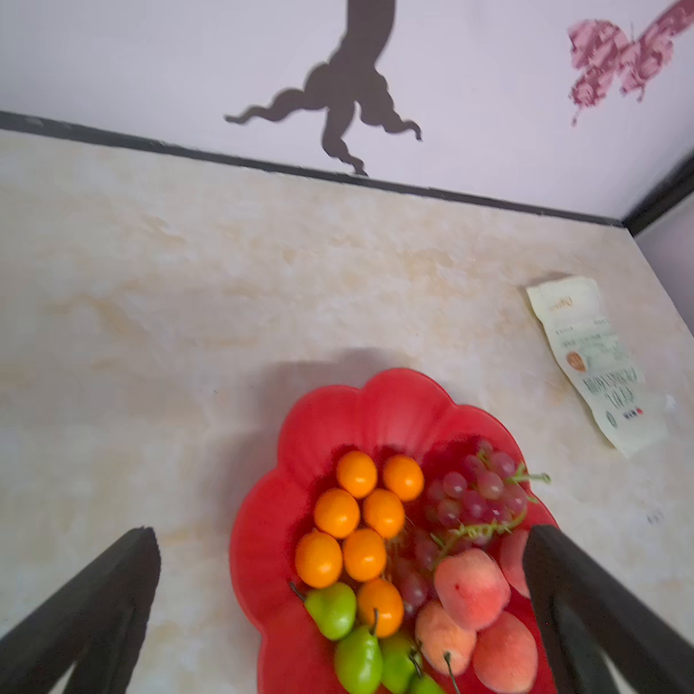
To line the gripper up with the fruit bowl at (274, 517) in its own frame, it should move 4.1 centimetres to the left and 14.0 centimetres down.
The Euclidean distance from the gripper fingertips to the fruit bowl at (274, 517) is 19.1 centimetres.
